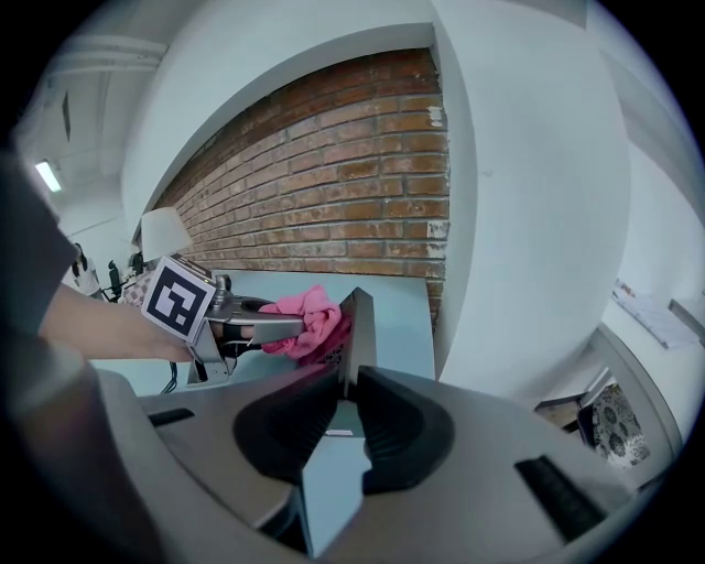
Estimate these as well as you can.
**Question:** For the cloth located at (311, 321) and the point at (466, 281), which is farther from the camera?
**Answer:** the point at (466, 281)

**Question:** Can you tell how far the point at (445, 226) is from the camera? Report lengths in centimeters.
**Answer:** ~39.6 centimeters

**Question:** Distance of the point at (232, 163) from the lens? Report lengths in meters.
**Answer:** ~0.519 meters

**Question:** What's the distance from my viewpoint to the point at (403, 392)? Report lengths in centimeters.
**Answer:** ~6.9 centimeters

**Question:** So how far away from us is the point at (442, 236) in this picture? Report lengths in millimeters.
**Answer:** ~409 millimeters

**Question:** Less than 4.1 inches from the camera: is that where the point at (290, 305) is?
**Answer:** no

